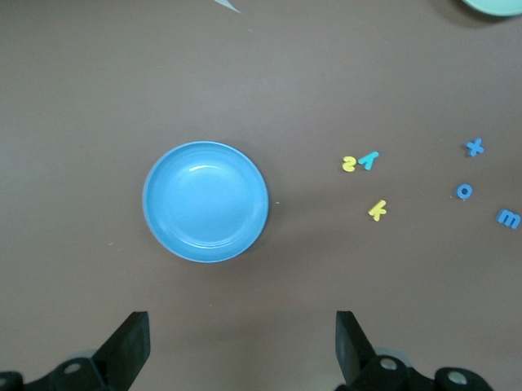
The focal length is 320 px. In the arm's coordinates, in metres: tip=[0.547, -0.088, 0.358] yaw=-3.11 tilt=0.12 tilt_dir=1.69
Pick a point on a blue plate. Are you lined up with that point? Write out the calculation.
Blue plate: pixel (205, 195)
Spot straight below the gripper: (254, 191)
Offset right in the picture ≈ -0.080 m
Offset up in the picture ≈ -0.004 m
Picture right, in the arm's axes = (cos(yaw), sin(yaw)) = (cos(-3.11), sin(-3.11)) = (-1.000, -0.032)
Picture up, in the arm's axes = (-sin(yaw), cos(yaw)) = (0.032, -1.000)
Move = offset right * picture right + offset up * picture up = -0.080 * (-1.000, -0.032) + (-0.004) * (0.032, -1.000) = (0.080, 0.007) m
Goal = tip + move = (0.547, -0.088) + (0.080, 0.007) = (0.627, -0.081) m
Distance to move = sqrt(0.080^2 + 0.007^2) = 0.080 m
Lined up (within 0.02 m)? 0.080 >= 0.02, so no
